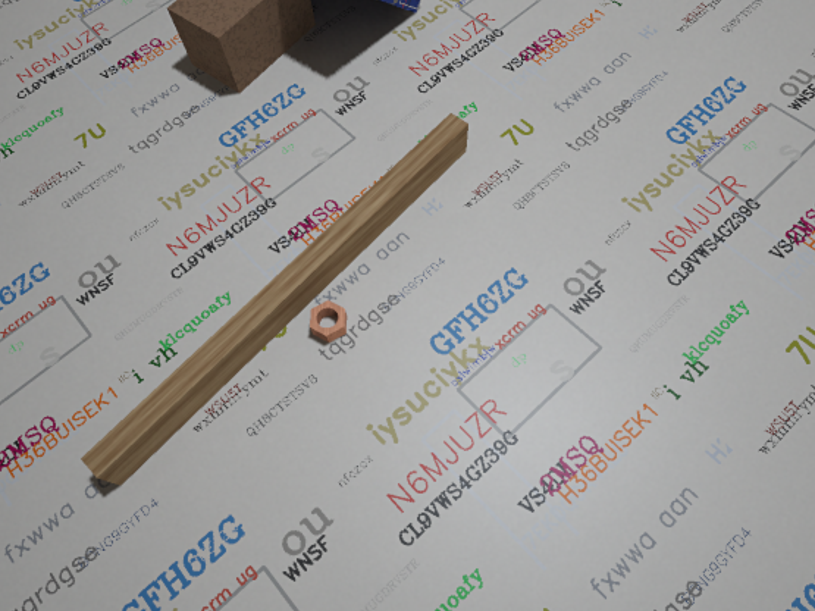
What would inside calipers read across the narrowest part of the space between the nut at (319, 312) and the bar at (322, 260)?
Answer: 0.7 cm.
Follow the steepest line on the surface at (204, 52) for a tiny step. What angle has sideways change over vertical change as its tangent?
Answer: 0°.
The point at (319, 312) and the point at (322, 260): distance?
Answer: 2.4 cm.
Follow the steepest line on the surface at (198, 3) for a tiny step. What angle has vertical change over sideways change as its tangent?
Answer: 0°.
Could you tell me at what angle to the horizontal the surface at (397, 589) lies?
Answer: 0°.
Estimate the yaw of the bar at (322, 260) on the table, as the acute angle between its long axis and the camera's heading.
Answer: 45°.
